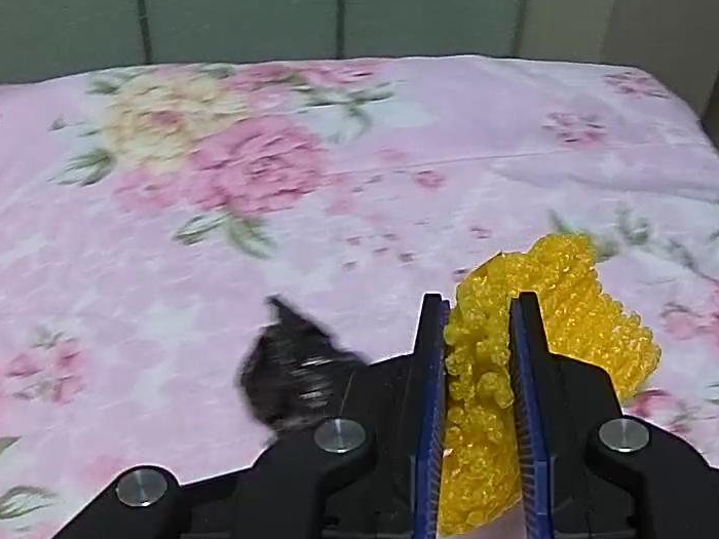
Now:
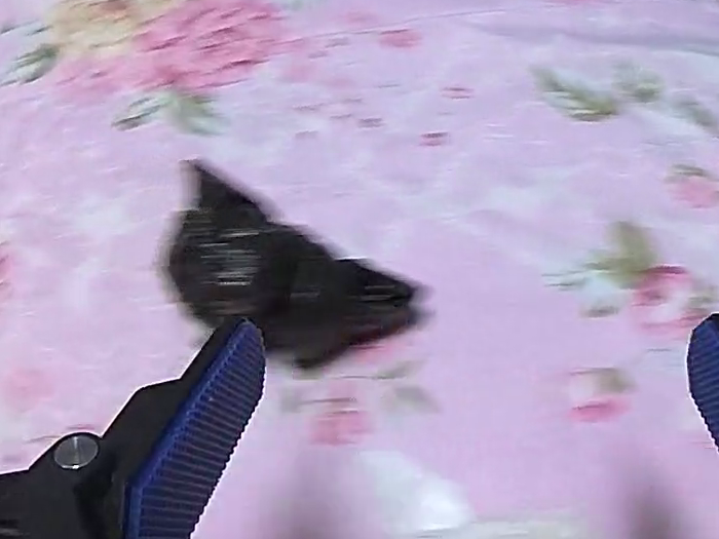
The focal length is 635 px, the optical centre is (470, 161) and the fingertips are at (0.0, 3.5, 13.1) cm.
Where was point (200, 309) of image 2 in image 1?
[268, 417]
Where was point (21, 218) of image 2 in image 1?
[88, 317]
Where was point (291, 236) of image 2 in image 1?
[355, 364]
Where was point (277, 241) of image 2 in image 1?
[345, 369]
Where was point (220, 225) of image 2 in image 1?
[302, 354]
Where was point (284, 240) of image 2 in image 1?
[349, 368]
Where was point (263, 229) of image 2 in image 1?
[334, 358]
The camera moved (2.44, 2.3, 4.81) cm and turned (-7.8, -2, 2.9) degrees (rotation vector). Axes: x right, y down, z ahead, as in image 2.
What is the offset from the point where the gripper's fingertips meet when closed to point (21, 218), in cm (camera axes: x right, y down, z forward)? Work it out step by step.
Match in image 1: (88, 317)
Lens distortion: too large to triangulate
Estimated depth ≈ 22.1 cm
Right of the camera ≈ -19.2 cm
Down from the camera ≈ 2.4 cm
From the fingertips = (right, down, depth) - fingertips = (-19.2, 2.4, 22.1) - (0.0, 3.5, 13.1) = (-19.2, -1.1, 9.0) cm
Is that point where the fingertips would close? no
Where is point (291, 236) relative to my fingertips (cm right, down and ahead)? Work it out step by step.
Match in image 1: (355, 364)
Lens distortion: small
Without the rotation = (355, 364) rotated by (7.8, 2, -2.9) degrees = (389, 276)
Disparity in x = 389 - 291 = 98 px
Pixels from centre = 389 - 470 = -81 px
Depth = (focal length · move right - pixels from centre · move ahead) / disparity = (635 · 2.44 - (-81) · 4.81) / 98 = (1549.4 - (-389.61)) / 98 = 1939.01 / 98 = 19.8 cm
Right of the camera ≈ -5.8 cm
Down from the camera ≈ 2.4 cm
From the fingertips = (right, down, depth) - fingertips = (-5.8, 2.4, 19.8) - (0.0, 3.5, 13.1) = (-5.8, -1.1, 6.7) cm
Is that point where the fingertips would close? no
